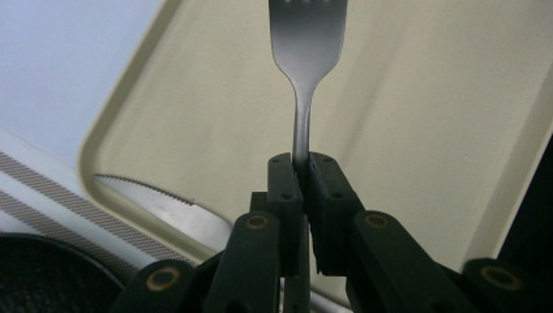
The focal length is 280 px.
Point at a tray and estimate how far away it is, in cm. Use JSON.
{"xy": [419, 131], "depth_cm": 19.2}
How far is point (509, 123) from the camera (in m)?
0.190
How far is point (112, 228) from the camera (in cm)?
19.2
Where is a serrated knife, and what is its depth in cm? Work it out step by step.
Location: (162, 201)
Edge pixels: (157, 217), (169, 194)
Size in the image = sqrt((169 - 157)**2 + (217 - 194)**2) = 26 px
Real size ~ 1.7 cm
Depth = focal length * real size / size in the image = 280 * 1.7 / 26 = 18.3 cm
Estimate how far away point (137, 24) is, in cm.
20.8
